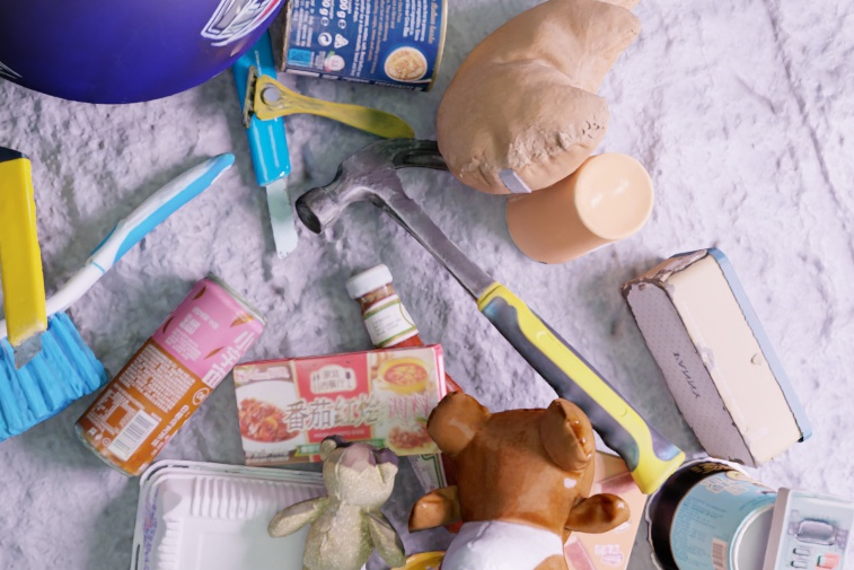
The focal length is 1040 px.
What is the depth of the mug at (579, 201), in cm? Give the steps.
Edges: (510, 236), (651, 180)
True span parallel to the image plane: about 11.0 cm
Span in pixels = sqrt((651 - 510)^2 + (236 - 180)^2) = 152 px
Distance from the camera = focal length * true span / span in pixels = 1040 * 11.0 / 152 = 75.3 cm
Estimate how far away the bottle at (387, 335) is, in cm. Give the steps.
Edges: (365, 268), (445, 485)
True span parallel to the image plane: about 17.2 cm
Span in pixels = sqrt((445 - 365)^2 + (485 - 268)^2) = 231 px
Distance from the camera = focal length * true span / span in pixels = 1040 * 17.2 / 231 = 77.4 cm
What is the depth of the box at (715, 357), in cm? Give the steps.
Edges: (666, 258), (768, 462)
True span parallel to the image plane: about 17.8 cm
Span in pixels = sqrt((768 - 666)^2 + (462 - 258)^2) = 228 px
Distance from the camera = focal length * true span / span in pixels = 1040 * 17.8 / 228 = 81.2 cm
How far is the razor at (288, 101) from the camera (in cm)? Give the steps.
Edges: (243, 112), (411, 127)
True span parallel to the image plane: about 12.2 cm
Span in pixels = sqrt((411 - 243)^2 + (127 - 112)^2) = 169 px
Distance from the camera = focal length * true span / span in pixels = 1040 * 12.2 / 169 = 75.1 cm
